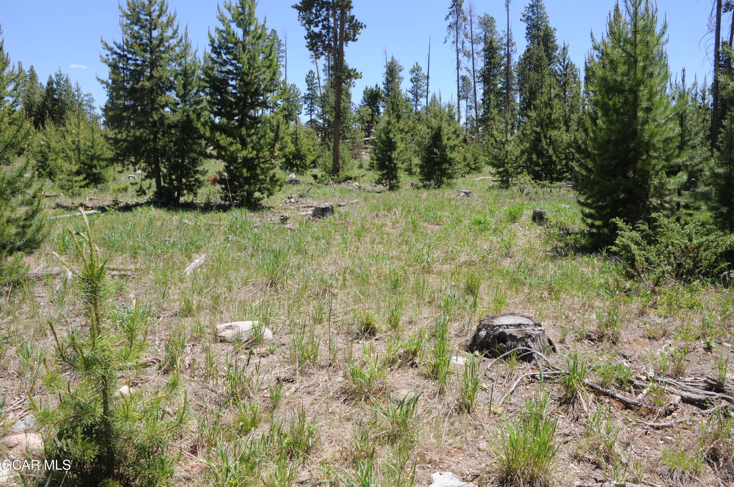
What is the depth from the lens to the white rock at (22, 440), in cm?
259.0
